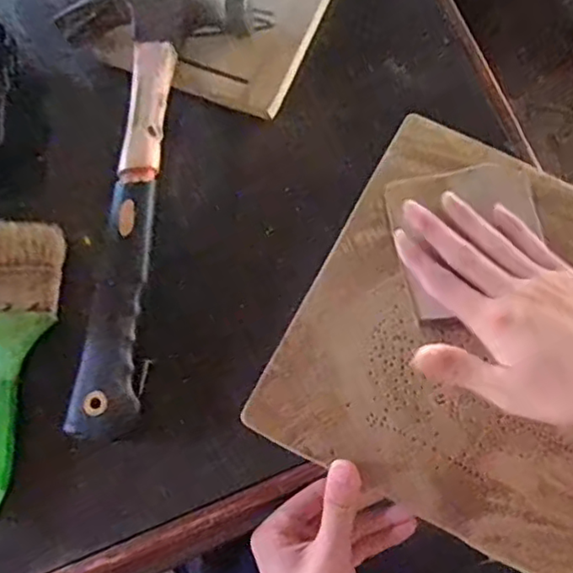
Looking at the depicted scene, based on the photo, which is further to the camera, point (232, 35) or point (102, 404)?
point (232, 35)

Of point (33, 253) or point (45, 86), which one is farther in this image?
point (45, 86)

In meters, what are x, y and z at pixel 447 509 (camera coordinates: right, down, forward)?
(0.102, 0.142, 0.360)

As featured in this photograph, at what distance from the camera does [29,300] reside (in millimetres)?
463

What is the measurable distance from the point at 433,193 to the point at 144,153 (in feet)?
0.666

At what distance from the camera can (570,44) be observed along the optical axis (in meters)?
1.280

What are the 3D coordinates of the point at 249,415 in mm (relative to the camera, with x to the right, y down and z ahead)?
(-20, 85, 400)

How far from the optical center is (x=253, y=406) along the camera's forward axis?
40.1 cm

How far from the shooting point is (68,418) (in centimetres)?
42.2

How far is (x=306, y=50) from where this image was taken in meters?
0.517

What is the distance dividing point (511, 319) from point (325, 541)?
7.01 inches

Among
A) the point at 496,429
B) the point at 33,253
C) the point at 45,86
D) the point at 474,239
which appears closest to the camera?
the point at 496,429

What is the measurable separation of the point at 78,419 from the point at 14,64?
27.5cm

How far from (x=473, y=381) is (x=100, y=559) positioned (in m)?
0.263

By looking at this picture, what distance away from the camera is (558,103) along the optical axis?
4.316 feet

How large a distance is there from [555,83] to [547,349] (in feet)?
3.821

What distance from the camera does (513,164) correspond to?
1.437 ft

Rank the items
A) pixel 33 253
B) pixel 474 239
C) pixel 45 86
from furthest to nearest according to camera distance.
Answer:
1. pixel 45 86
2. pixel 33 253
3. pixel 474 239

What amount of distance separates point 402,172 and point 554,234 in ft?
0.383

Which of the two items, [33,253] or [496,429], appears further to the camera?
[33,253]

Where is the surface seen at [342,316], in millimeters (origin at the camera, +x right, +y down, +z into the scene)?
(42, 23, 417)

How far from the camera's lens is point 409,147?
0.458 meters

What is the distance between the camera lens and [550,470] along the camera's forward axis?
35.6 centimetres
